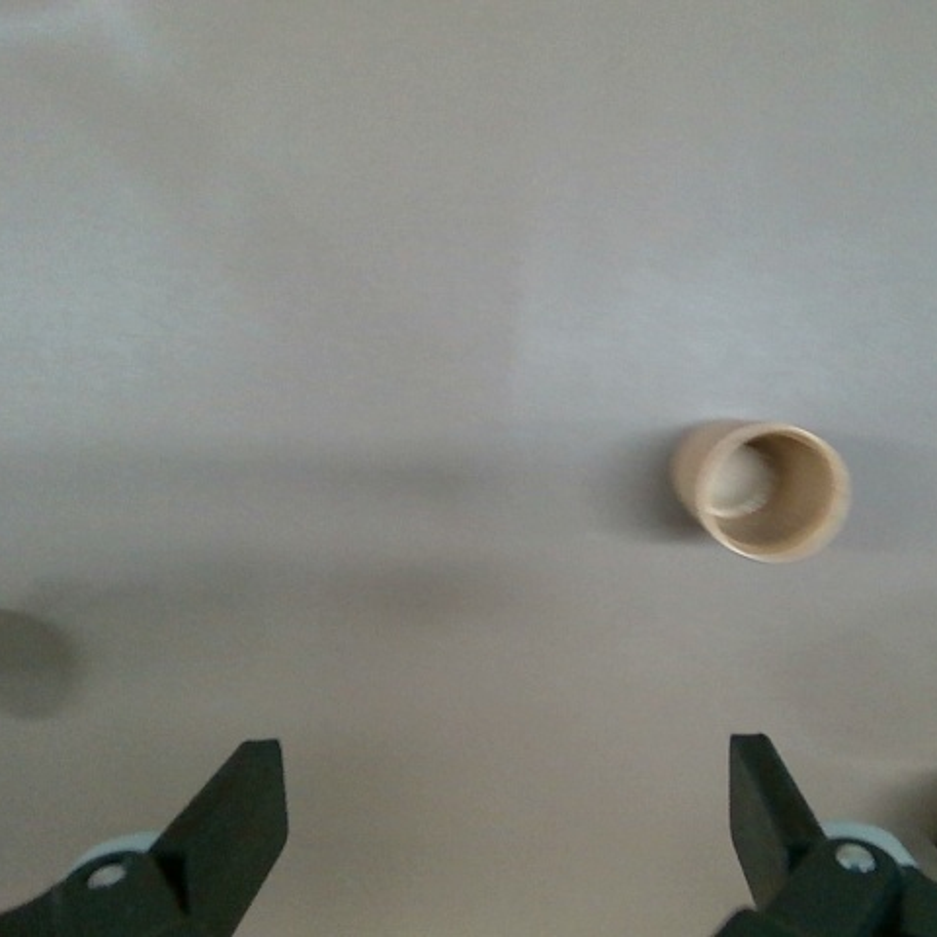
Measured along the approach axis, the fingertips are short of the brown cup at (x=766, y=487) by 37.4 cm.
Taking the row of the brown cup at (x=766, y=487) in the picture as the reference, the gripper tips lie below it.
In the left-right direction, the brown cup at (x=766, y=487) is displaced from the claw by 16.0 cm to the right.
